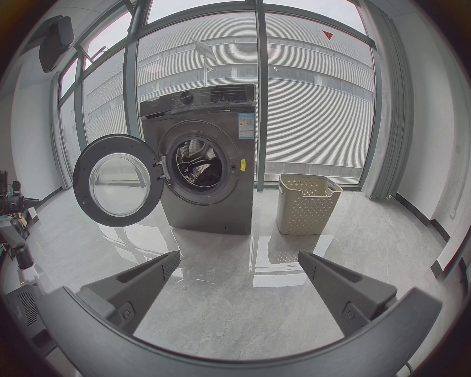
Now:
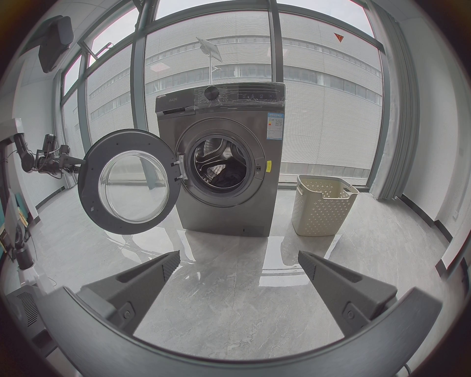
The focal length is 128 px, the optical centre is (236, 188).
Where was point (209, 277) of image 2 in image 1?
[189, 271]
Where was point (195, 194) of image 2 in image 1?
[178, 193]
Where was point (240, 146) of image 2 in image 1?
[215, 146]
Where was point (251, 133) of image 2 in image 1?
[224, 134]
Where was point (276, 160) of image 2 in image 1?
[250, 159]
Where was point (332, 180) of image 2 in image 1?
[317, 178]
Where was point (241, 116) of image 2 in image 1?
[214, 118]
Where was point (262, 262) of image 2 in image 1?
[242, 259]
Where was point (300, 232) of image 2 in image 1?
[283, 230]
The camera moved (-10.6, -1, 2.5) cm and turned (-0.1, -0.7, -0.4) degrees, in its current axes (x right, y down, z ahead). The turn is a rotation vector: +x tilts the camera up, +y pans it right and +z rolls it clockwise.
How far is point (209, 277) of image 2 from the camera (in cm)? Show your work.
Match in image 1: (189, 271)
Lens distortion: too large to triangulate
Estimated depth ≈ 55.3 cm
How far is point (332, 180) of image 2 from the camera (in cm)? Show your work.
Match in image 1: (317, 178)
Lens distortion: too large to triangulate
Estimated depth ≈ 79.7 cm
